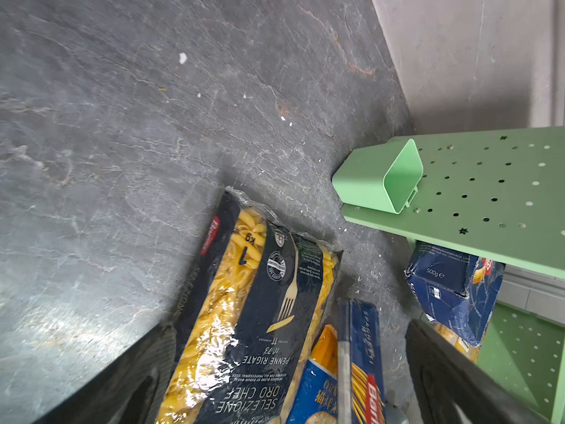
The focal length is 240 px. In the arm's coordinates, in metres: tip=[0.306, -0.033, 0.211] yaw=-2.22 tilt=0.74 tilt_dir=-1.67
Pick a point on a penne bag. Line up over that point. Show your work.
Penne bag: at (257, 287)
Spot straight below the gripper: (171, 237)
Gap right in the image ≈ 0.069 m
Gap up in the image ≈ -0.049 m
Image right, in the arm's axes = (cos(yaw), sin(yaw)) = (cos(-2.22), sin(-2.22)) = (-0.605, -0.797)
Image up, in the arm's axes = (-sin(yaw), cos(yaw)) = (0.797, -0.605)
Move = gap right × image right + gap up × image up = 0.069 × (-0.605, -0.797) + (-0.049) × (0.797, -0.605) = (-0.081, -0.025) m
New position = tip + move = (0.306, -0.033) + (-0.081, -0.025) = (0.225, -0.058) m
Distance to move = √((-0.081)² + (-0.025)²) = 0.085 m
Lined up before the move (within 0.02 m)? 0.085 ≥ 0.02, so no
